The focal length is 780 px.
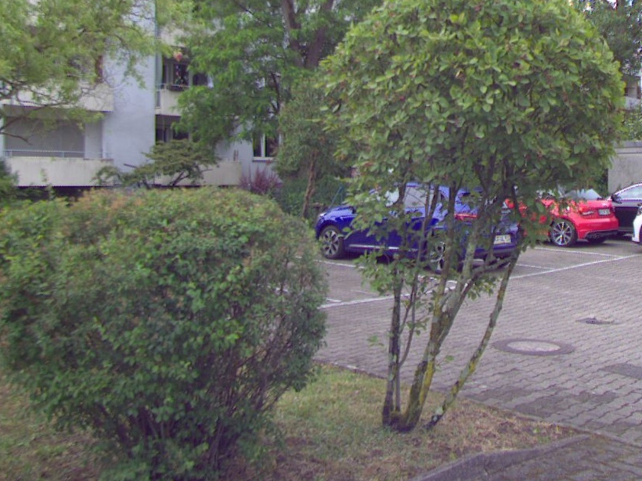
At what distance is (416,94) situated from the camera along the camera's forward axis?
3.77m

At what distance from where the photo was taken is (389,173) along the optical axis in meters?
4.37

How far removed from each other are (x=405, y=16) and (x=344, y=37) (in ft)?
1.47

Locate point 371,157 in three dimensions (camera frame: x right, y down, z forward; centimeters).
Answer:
(27, -42, 406)

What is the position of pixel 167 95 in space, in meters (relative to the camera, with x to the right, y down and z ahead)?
(-6.15, -5.68, 31.73)

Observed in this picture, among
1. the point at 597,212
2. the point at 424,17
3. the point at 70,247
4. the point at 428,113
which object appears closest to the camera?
the point at 70,247

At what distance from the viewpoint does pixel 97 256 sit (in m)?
3.25

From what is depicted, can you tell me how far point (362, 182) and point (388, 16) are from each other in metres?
1.13

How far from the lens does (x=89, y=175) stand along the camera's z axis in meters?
29.8

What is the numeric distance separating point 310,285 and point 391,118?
24.5ft

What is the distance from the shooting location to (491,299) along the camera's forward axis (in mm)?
9984

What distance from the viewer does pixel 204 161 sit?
29.5m

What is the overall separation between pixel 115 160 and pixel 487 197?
28.4 meters

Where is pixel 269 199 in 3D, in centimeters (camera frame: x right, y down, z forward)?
(-24, -19, 379)

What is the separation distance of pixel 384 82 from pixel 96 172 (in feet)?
84.0

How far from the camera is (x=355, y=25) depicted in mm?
4350

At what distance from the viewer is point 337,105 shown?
4.74 metres

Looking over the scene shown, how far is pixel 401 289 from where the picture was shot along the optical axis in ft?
34.9

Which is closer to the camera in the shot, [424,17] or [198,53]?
[424,17]

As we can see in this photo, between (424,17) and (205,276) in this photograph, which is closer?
(424,17)

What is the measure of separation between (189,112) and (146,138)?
6.87m

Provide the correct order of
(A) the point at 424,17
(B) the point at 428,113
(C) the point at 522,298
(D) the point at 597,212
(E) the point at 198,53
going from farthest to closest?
(E) the point at 198,53, (D) the point at 597,212, (C) the point at 522,298, (B) the point at 428,113, (A) the point at 424,17

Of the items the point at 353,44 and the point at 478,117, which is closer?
the point at 478,117
